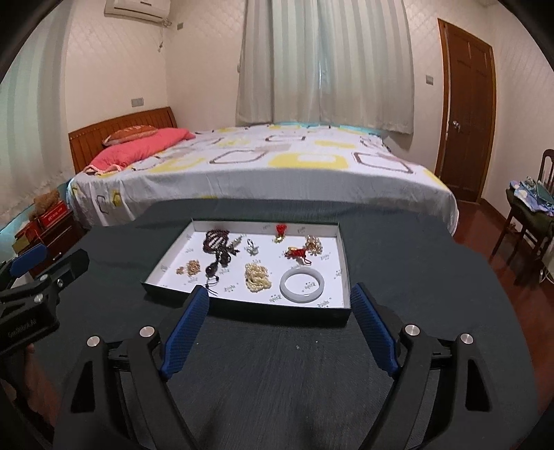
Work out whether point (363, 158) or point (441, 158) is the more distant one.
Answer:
point (441, 158)
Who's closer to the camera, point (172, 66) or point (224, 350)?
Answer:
point (224, 350)
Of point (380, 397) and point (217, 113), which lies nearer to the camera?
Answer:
point (380, 397)
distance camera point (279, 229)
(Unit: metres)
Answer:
0.426 meters
